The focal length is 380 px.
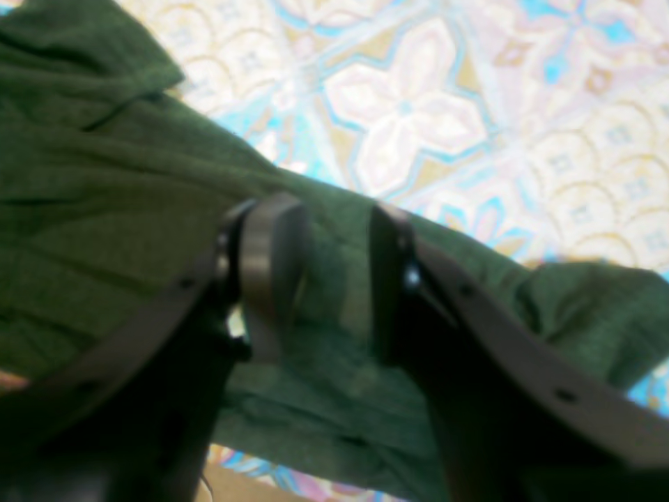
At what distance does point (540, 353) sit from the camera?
6.4 centimetres

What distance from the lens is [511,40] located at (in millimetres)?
188

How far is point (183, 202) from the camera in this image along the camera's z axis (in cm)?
17.0

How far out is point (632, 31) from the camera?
0.188 meters

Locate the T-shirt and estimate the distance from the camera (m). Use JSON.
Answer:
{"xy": [36, 202], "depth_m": 0.171}

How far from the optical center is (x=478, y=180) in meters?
0.195

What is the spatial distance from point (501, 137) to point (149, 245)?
17.7 cm

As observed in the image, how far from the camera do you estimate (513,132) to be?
19.3cm

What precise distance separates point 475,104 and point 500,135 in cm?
2.0

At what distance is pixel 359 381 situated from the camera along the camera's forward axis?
16.9cm

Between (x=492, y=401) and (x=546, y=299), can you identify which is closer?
(x=492, y=401)

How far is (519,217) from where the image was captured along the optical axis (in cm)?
19.7

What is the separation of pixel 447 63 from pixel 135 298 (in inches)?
7.28

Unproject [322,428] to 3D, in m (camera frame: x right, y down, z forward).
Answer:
(-0.006, 0.083, 0.179)

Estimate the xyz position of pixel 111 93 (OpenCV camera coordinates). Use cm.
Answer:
(-10.6, -7.5, 17.7)

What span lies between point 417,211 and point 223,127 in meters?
0.107

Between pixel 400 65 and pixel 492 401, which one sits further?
pixel 400 65

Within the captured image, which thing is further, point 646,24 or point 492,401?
point 646,24
